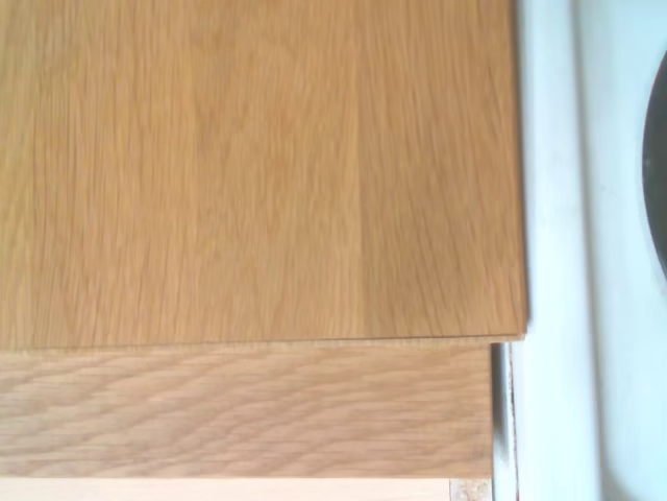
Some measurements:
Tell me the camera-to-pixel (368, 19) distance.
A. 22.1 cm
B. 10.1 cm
A
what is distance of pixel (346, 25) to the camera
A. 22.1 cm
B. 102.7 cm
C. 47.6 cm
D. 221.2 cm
A
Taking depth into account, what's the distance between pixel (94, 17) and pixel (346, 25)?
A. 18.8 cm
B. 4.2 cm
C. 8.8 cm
C
